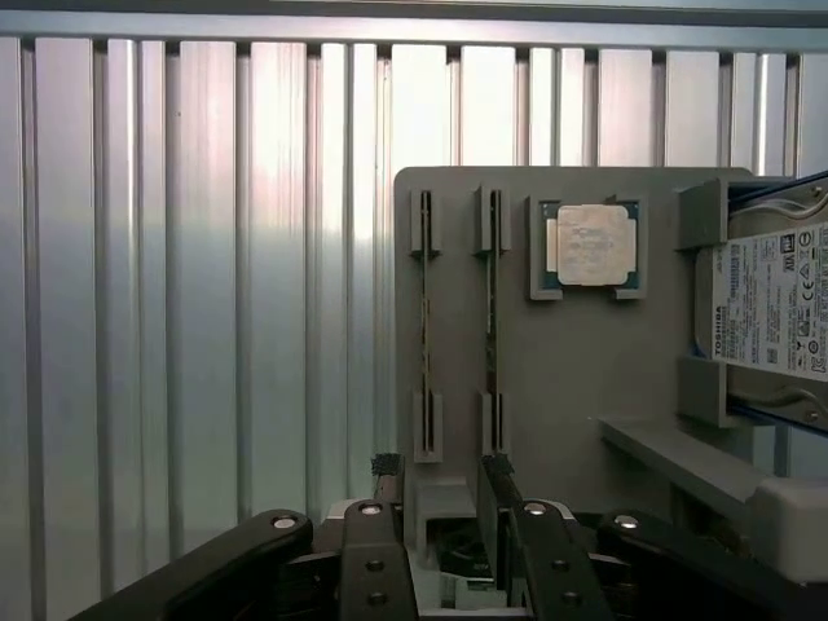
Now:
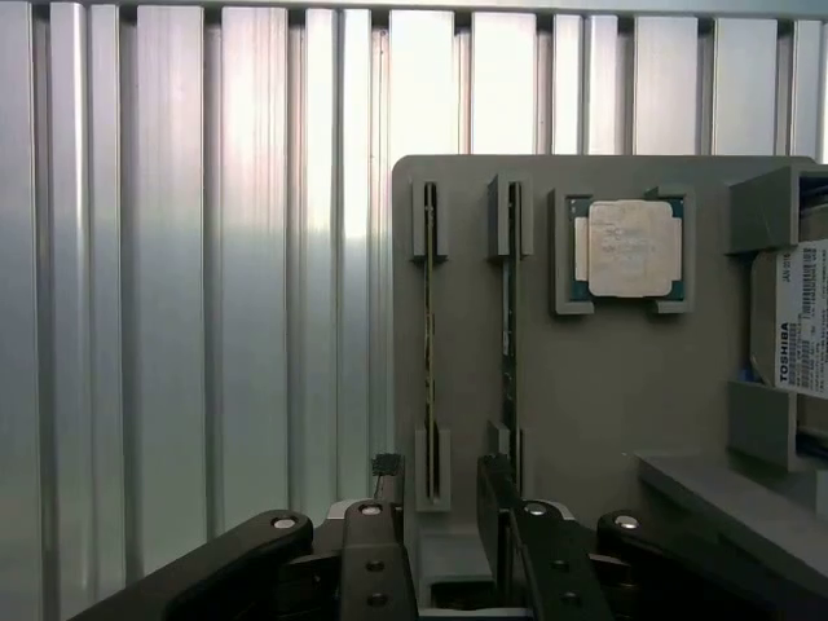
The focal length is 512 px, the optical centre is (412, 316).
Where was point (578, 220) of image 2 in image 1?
[549, 221]
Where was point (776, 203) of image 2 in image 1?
[711, 207]
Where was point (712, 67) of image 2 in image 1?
[665, 91]
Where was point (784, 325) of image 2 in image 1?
[718, 308]
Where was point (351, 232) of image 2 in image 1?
[359, 231]
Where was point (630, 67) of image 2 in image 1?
[596, 91]
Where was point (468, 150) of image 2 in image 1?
[459, 160]
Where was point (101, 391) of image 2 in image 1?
[150, 365]
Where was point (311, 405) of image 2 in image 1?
[326, 377]
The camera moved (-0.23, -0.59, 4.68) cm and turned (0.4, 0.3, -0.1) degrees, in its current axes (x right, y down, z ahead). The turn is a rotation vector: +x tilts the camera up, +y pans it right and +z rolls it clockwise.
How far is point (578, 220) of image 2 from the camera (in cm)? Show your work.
Match in image 1: (549, 221)
Lens distortion: small
Without the rotation = (549, 221) rotated by (-0.4, -0.3, 0.1) degrees = (546, 225)
Disparity in x = 546 - 578 = -32 px
Pixels from centre = 546 - 412 = 134 px
Depth = (focal length × move right - pixels from centre × move ahead) / disparity = (512 × (-0.23) - 134 × 4.68) / (-32) = (-117.76 - 627.12) / (-32) = -744.88 / (-32) = 23.3 cm
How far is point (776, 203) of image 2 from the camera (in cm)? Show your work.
Match in image 1: (711, 207)
Lens distortion: small
Without the rotation = (711, 207) rotated by (-0.4, -0.3, 0.1) degrees = (707, 212)
Disparity in x = 707 - 776 = -69 px
Pixels from centre = 707 - 412 = 295 px
Depth = (focal length × move right - pixels from centre × move ahead) / disparity = (512 × (-0.23) - 295 × 4.68) / (-69) = (-117.76 - 1380.6) / (-69) = -1498.36 / (-69) = 21.7 cm
